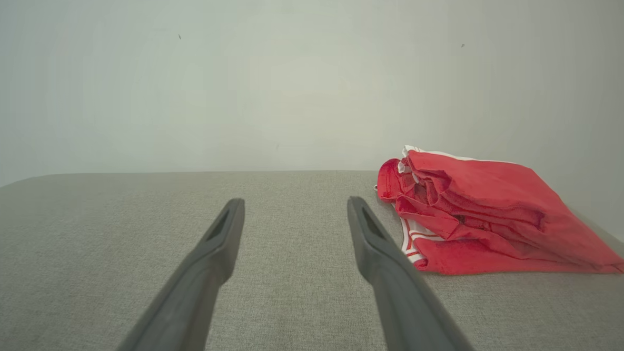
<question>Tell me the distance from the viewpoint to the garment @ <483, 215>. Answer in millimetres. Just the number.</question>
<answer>236</answer>
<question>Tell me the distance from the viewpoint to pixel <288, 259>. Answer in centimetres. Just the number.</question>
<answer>25.3</answer>
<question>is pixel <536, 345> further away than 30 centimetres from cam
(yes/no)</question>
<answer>No</answer>
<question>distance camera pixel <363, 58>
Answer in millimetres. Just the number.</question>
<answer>543</answer>
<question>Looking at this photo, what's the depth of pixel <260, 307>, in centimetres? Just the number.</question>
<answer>20.6</answer>
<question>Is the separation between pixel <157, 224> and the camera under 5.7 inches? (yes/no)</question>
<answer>No</answer>
